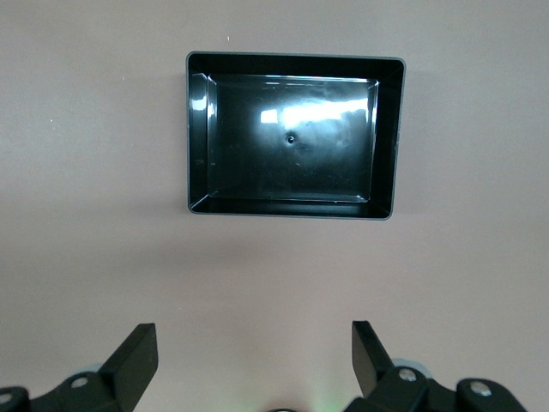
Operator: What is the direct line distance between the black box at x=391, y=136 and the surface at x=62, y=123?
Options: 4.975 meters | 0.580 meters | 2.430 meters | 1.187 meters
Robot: 0.580 meters
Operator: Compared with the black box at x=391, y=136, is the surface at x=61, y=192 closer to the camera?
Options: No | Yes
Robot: No
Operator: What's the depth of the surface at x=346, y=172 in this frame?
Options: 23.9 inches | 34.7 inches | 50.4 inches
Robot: 23.9 inches
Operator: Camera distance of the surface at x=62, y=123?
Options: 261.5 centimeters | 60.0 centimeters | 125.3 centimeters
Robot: 60.0 centimeters
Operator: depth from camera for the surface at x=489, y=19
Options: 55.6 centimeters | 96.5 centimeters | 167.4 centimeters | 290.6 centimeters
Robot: 55.6 centimeters
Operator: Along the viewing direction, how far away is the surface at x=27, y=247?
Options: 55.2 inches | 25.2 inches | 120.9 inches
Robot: 25.2 inches
